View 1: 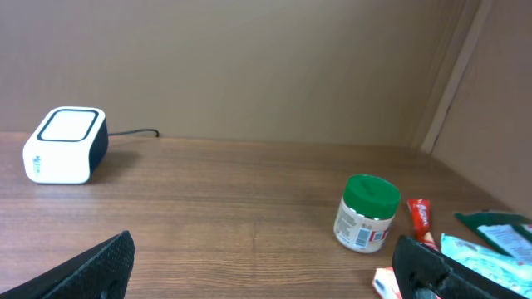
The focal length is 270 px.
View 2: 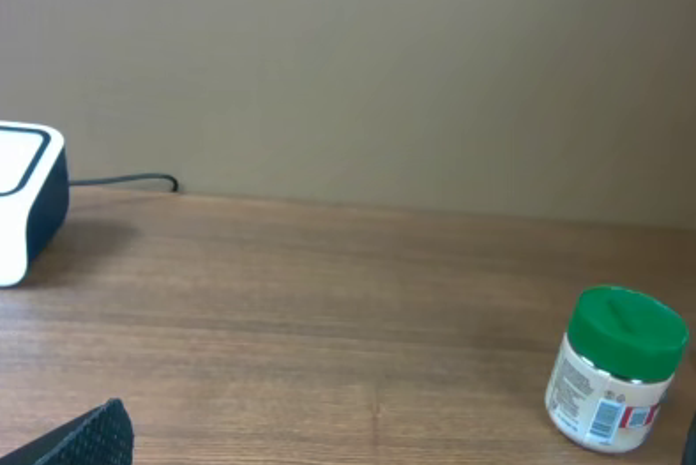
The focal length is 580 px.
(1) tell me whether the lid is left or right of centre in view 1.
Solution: right
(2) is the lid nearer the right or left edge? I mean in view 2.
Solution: right
